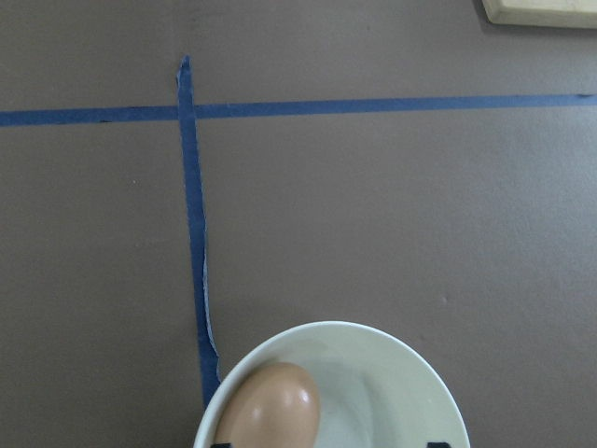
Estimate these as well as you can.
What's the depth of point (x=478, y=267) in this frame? It's roughly 10.7 inches from the lens.
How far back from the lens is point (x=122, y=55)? Estimated at 10.6 inches.
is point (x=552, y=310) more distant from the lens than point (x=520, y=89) no
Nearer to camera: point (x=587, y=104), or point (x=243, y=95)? Point (x=243, y=95) is the nearer one.
